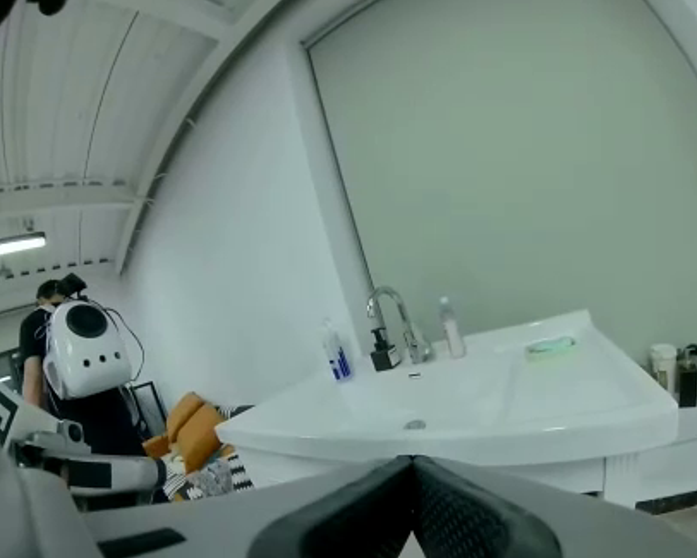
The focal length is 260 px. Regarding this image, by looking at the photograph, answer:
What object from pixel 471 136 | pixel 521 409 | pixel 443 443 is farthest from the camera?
pixel 471 136

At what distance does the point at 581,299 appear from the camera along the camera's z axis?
2.061 ft

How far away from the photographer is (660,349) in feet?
1.419

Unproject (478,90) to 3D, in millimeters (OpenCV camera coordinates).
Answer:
(427, -730, 808)

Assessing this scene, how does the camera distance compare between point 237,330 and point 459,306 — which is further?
point 237,330

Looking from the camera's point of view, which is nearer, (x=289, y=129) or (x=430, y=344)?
(x=430, y=344)

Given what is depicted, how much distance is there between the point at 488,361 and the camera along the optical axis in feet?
1.880

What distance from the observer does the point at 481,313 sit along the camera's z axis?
2.765 feet

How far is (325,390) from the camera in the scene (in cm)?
80.0

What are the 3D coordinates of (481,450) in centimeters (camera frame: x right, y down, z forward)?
(14.8, 20.0, 23.1)

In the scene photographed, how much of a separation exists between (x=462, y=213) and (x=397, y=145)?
40.2 cm

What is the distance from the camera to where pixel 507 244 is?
2.558 feet

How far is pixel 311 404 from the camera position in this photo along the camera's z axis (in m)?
0.679

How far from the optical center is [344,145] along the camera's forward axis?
1185mm

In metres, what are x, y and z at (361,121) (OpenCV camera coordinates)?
(0.029, -0.708, 1.124)

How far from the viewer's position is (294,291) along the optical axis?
116.4 cm

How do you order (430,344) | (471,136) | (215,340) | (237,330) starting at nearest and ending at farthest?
(430,344) → (471,136) → (237,330) → (215,340)

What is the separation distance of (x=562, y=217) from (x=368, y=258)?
30.16 inches

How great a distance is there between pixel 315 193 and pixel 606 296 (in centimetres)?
113.3

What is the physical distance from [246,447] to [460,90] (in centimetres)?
136.3

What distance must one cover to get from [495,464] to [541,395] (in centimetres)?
16.2

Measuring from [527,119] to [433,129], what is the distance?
0.347m

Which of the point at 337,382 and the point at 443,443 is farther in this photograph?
the point at 337,382
